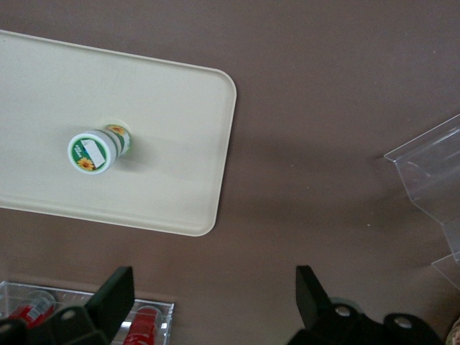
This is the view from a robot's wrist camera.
(1) Would you say the green gum is less than 14 inches from the gripper's fingertips? (yes/no)
Solution: Yes
(2) I'm trying to aim at the tray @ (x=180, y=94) — tell me the sideways and up/down shift. Use inches. Digits only. Count right and up as positive.
Solution: -3, +5
